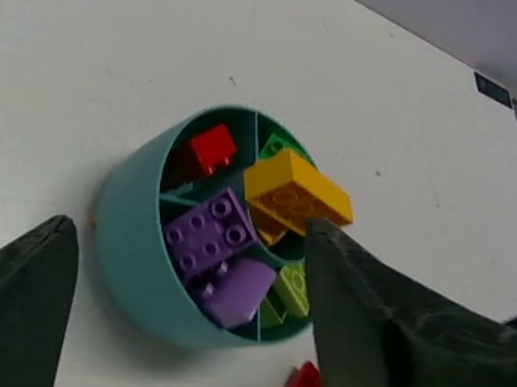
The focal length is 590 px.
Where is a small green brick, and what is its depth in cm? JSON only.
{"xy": [289, 286], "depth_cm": 35.2}
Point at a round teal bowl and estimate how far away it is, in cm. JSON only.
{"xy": [139, 274], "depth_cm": 33.2}
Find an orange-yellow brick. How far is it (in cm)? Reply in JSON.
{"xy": [286, 187], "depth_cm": 31.0}
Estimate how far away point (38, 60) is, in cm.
40.4
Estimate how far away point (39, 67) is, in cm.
40.3
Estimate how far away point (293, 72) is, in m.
0.581
